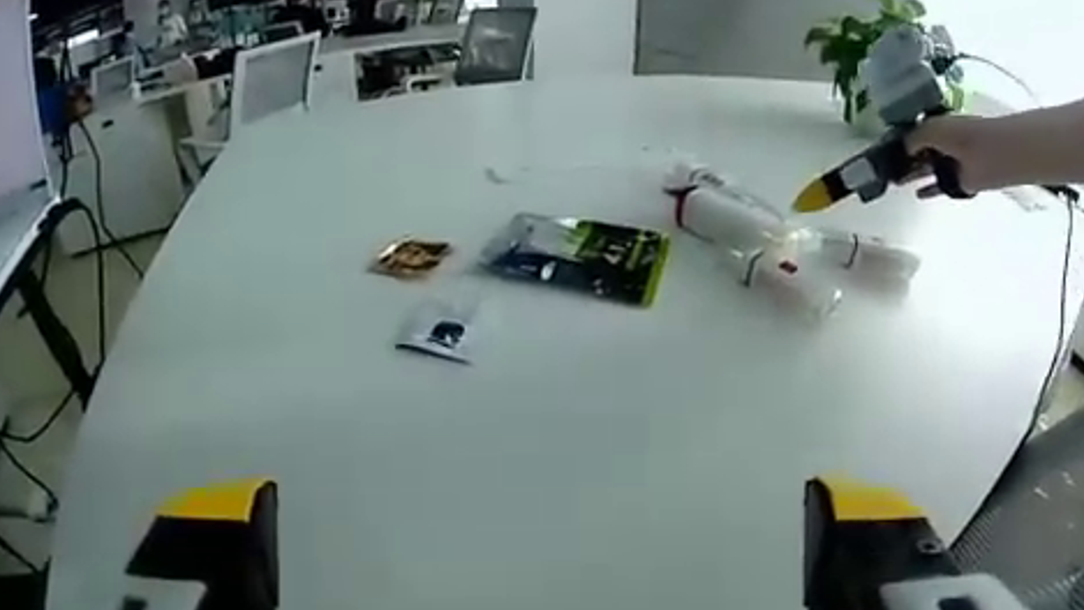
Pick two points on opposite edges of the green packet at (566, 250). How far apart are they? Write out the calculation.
Actual span: about 15.8 cm
Opposite edges: (500, 235), (662, 272)
Span in pixels = sqrt((662 - 500)^2 + (272 - 235)^2) = 166 px
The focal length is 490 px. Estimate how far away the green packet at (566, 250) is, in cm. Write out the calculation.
Distance from the camera = focal length * actual span / span in pixels = 490 * 15.8 / 166 = 46.6 cm
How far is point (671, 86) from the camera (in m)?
1.122
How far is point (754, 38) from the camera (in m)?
2.710
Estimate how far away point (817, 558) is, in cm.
7.7
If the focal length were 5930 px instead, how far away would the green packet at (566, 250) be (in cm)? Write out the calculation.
Distance from the camera = focal length * actual span / span in pixels = 5930 * 15.8 / 166 = 564.4 cm
